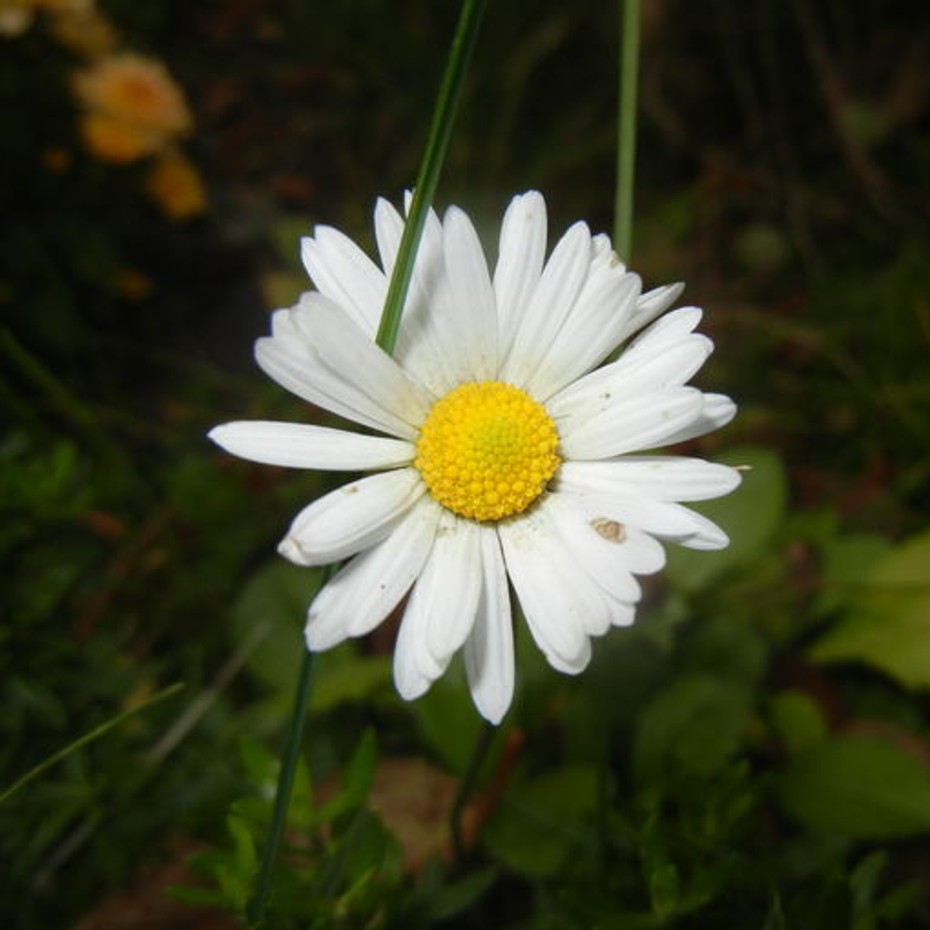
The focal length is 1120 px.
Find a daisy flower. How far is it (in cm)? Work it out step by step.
Position in the image: (487, 442)
Edge pixels: (462, 212), (502, 715)
Apparent size = √((502 - 462)² + (715 - 212)²) = 505 px
True size ≈ 4.4 cm
Depth = focal length × true size / apparent size = 1120 × 4.4 / 505 = 9.8 cm
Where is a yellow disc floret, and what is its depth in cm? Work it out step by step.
Position in the image: (487, 451)
Edge pixels: (422, 475), (553, 427)
Apparent size = √((553 - 422)² + (475 - 427)²) = 140 px
True size ≈ 1.3 cm
Depth = focal length × true size / apparent size = 1120 × 1.3 / 140 = 10.4 cm
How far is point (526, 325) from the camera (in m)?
0.102
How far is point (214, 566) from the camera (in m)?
0.169
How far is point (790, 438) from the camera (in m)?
0.218
